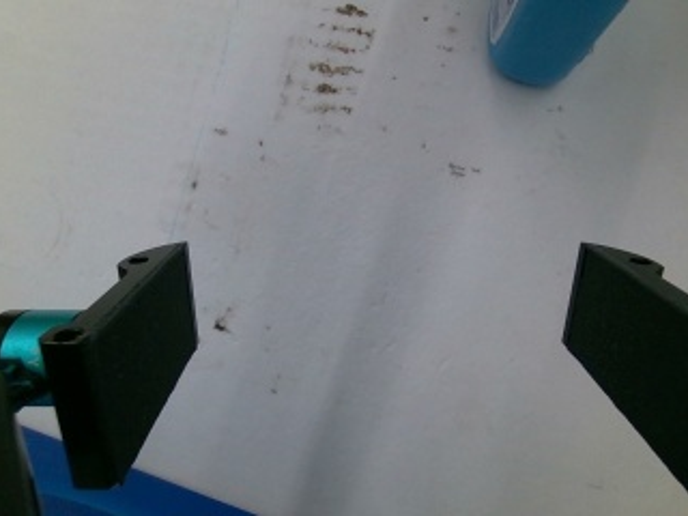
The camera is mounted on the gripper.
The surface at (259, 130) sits 24.8cm from the camera.
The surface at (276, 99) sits 24.8cm from the camera.
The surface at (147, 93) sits 25.5cm from the camera.
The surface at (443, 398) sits 23.0cm from the camera.
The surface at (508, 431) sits 22.7cm from the camera.
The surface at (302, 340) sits 23.8cm from the camera.
